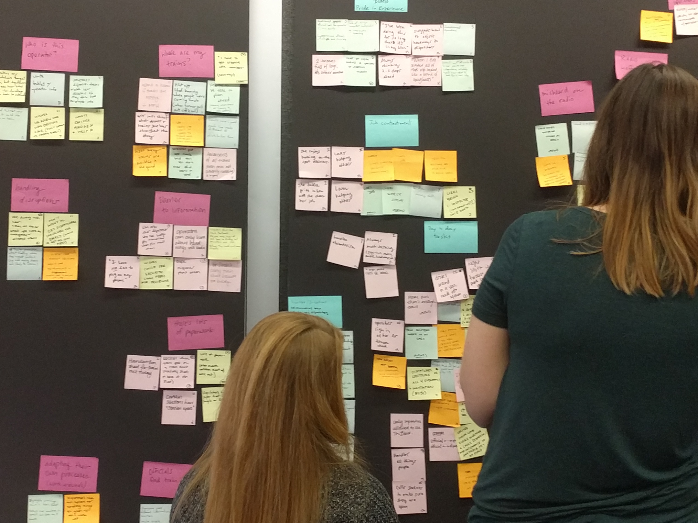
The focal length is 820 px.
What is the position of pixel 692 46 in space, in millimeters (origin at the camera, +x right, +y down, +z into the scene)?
(883, -557, 2145)

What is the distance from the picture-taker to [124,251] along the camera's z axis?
1991 millimetres

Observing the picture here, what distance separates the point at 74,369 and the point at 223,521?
0.95m

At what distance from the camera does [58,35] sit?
1.99 metres

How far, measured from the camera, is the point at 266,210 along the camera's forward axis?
207 cm

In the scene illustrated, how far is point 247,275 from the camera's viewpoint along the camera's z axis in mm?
2062

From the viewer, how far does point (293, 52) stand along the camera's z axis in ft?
6.72

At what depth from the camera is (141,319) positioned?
1.99 meters

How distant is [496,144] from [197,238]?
790 millimetres

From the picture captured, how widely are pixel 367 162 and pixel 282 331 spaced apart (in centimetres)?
90

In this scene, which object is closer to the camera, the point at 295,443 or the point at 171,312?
the point at 295,443

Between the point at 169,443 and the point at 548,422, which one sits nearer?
the point at 548,422

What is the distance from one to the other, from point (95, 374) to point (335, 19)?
1.07 metres

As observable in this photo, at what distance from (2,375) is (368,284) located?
3.04 feet

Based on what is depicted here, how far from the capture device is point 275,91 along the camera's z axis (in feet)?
6.79

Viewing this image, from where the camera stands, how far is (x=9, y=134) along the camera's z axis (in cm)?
198

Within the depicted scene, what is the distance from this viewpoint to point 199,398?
2000mm

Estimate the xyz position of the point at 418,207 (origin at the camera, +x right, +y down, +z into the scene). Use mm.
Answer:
(173, -136, 2057)

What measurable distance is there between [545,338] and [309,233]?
37.6 inches

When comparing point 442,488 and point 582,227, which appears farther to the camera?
point 442,488

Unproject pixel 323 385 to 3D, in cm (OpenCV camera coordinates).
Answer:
(-4, 19, 124)
